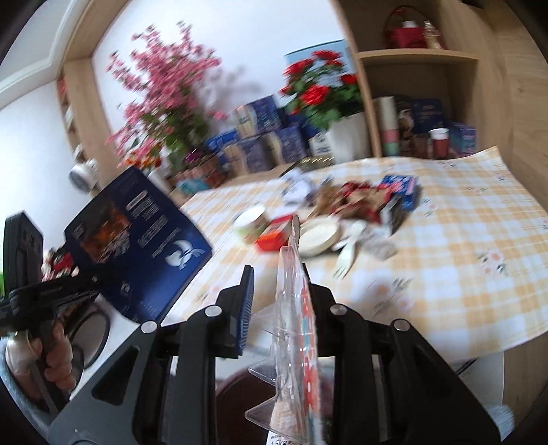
**Question:** Find the distance between the blue carton at column 137, row 246 and the camera. Answer in a sentence.
**Answer:** The blue carton at column 137, row 246 sits about 7.6 inches away.

**Question:** I want to know how far the green cup at column 252, row 223 is from the camera. Tell me briefly.
**Answer:** 16.1 inches from the camera.

**Question:** distance camera the white lid at column 319, row 233
Tell me briefly.
**Answer:** Close to 14.3 inches.

**Question:** whats closer to the camera the plastic fork at column 349, row 250 or the small red box at column 274, row 236
Tell me briefly.
**Answer:** Going with the plastic fork.

**Question:** What's the camera's distance to point column 377, row 207? Tell me briefly.
**Answer:** Around 13.1 inches.

**Question:** Could you estimate how far point column 110, row 231 is from the camera? Answer in a sentence.
**Answer:** Point column 110, row 231 sits about 7.0 inches away.

**Question:** How far are the white lid at column 319, row 233 and the plastic fork at column 349, row 250 from each other? Tell me briefly.
**Answer:** Somewhere around 2.7 inches.

**Question:** What's nearer the camera in this picture, point column 212, row 92 or point column 236, row 62? Answer in a sentence.
**Answer:** Point column 236, row 62 is closer to the camera.

